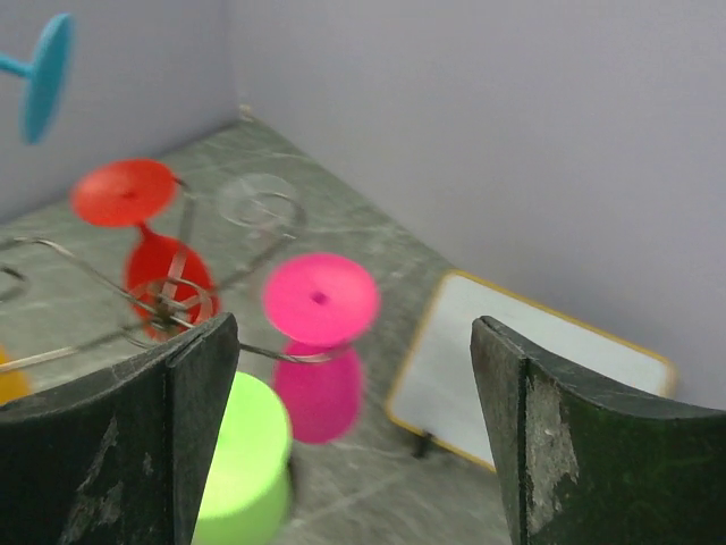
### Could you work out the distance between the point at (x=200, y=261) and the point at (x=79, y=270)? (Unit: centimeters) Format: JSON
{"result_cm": 38.5}

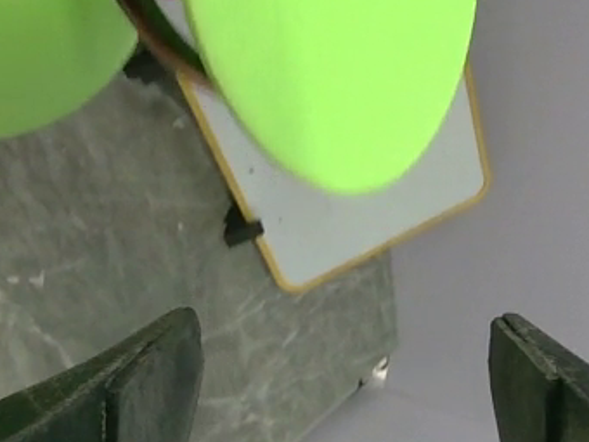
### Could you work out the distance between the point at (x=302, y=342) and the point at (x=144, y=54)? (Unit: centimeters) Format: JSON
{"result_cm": 32.4}

